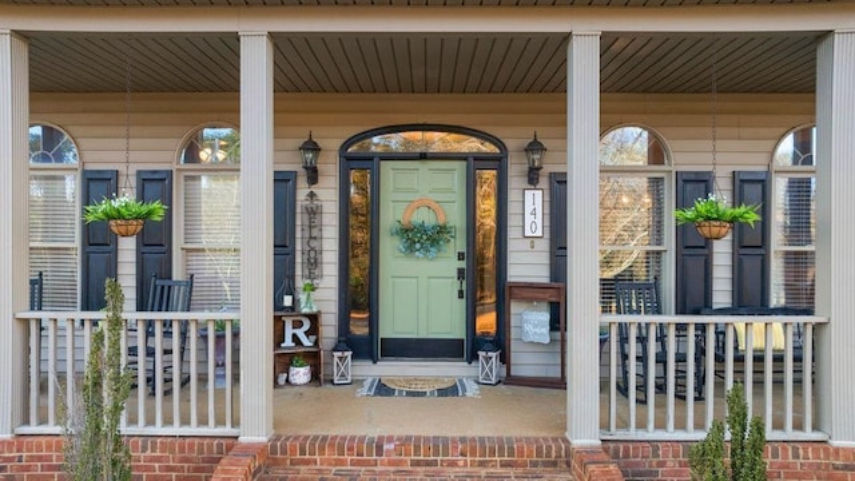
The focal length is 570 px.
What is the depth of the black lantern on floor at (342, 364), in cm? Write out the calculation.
Edge pixels: (342, 337), (342, 385)
Physical size ≈ 39.3 cm
Size in the image = 385 - 337 = 48 px
Depth = focal length * physical size / size in the image = 570 * 39.3 / 48 = 466.7 cm
